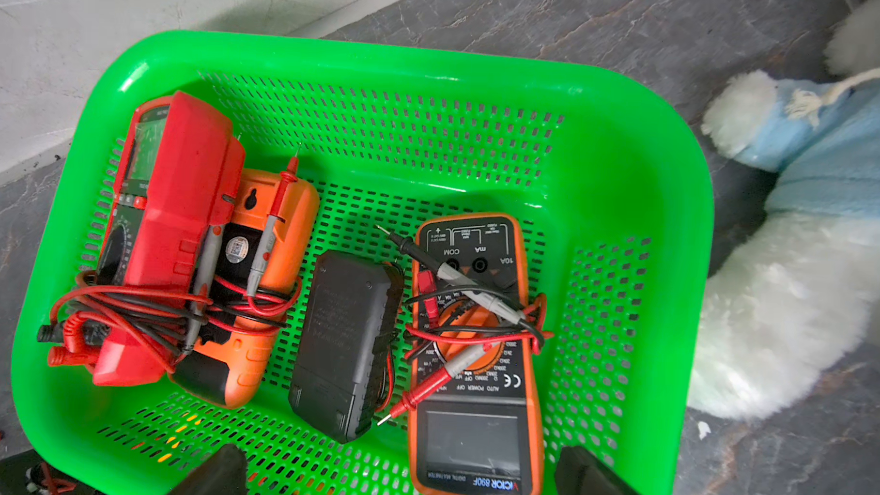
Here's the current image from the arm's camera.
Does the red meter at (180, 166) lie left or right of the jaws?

Left.

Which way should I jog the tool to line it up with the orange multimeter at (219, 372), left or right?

Left.

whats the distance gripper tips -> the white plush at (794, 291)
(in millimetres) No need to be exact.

~215 mm.

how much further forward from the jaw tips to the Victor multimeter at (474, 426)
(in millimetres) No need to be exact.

~76 mm.

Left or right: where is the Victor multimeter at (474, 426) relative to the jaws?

Right.

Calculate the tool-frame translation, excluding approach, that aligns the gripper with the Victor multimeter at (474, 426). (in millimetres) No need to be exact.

39 mm right, 79 mm down.

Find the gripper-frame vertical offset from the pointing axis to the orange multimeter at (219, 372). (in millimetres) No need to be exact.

74 mm down.

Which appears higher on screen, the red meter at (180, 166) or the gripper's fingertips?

The red meter at (180, 166).

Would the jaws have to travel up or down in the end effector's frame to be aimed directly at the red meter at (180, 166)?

Up.

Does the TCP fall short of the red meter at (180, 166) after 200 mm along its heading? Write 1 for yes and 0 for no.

0

